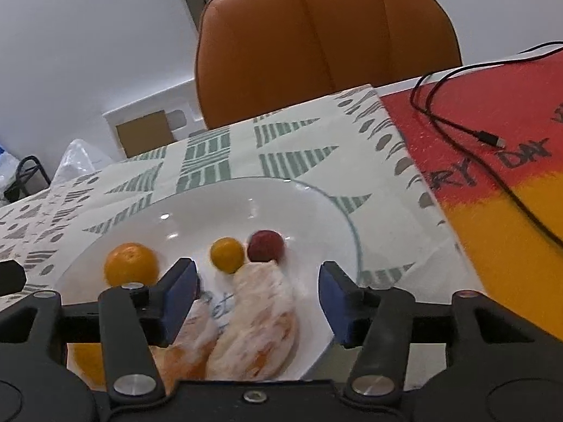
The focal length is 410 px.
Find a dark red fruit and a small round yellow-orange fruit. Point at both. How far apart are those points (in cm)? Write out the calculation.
Dark red fruit: at (266, 245), depth ≈ 25.5 cm
Small round yellow-orange fruit: at (226, 252), depth ≈ 25.9 cm
Gap across the image ≈ 2.6 cm
Depth gap = 25.9 - 25.5 = 0.4 cm
Total distance = √(gap across the image² + depth gap²) = √(2.6² + 0.4²) = 2.6 cm
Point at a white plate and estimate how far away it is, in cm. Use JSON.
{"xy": [181, 225], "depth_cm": 29.9}
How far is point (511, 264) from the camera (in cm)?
19.7
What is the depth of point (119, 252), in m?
0.267
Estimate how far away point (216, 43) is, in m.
0.675
